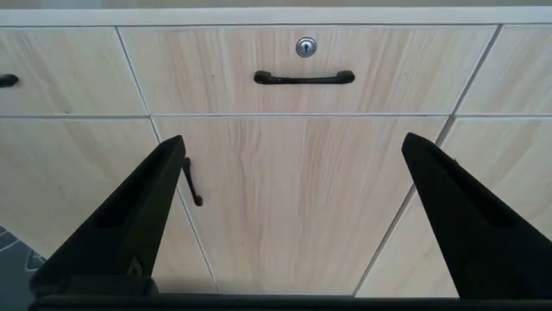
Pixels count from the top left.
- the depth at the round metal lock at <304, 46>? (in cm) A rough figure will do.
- 35 centimeters
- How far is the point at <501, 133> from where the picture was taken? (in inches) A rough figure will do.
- 19 inches
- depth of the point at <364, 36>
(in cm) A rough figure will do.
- 35 centimeters
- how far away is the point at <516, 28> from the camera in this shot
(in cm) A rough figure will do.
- 35 centimeters
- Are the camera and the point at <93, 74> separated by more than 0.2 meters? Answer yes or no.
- yes
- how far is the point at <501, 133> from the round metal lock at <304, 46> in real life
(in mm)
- 396 millimeters
